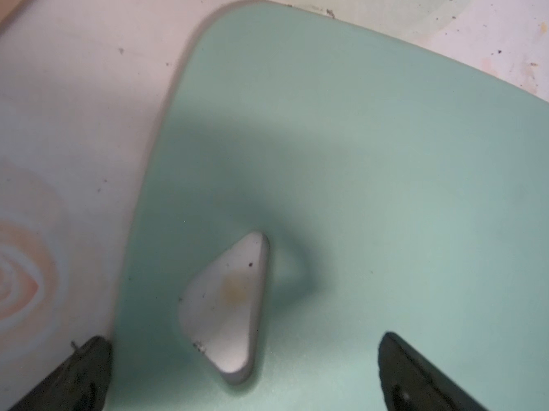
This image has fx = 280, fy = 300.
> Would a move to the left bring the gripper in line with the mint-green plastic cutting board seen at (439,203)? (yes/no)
no
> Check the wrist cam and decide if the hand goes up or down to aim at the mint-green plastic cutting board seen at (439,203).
up
